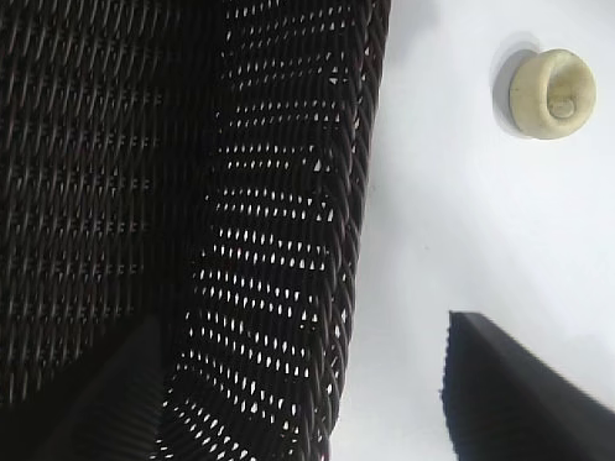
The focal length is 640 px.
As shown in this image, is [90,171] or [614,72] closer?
[90,171]

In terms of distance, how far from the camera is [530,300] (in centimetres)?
50.7

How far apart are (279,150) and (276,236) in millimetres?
40

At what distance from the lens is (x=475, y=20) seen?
17.49 inches

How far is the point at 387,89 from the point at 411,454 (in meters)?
0.252

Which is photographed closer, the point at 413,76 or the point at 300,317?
the point at 300,317

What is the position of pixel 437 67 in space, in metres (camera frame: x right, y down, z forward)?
(0.088, -0.111, 0.431)

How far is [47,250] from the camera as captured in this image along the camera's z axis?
297mm

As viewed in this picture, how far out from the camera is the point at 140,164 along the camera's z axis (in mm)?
315

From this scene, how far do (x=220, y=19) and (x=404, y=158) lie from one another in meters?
0.156

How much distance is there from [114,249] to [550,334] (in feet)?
1.206

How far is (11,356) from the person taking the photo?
0.293 meters

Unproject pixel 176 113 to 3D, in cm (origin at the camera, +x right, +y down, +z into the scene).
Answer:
(-6.6, -5.9, 32.2)

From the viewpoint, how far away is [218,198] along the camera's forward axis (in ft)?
1.067

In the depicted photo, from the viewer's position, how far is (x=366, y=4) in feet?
0.846

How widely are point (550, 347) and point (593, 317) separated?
0.058 meters

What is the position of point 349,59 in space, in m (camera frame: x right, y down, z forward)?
(0.018, -0.072, 0.267)

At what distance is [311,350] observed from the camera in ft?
0.881

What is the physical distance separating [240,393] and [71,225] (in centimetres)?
11.2

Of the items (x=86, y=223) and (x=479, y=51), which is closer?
(x=86, y=223)

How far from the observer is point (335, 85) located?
272 millimetres
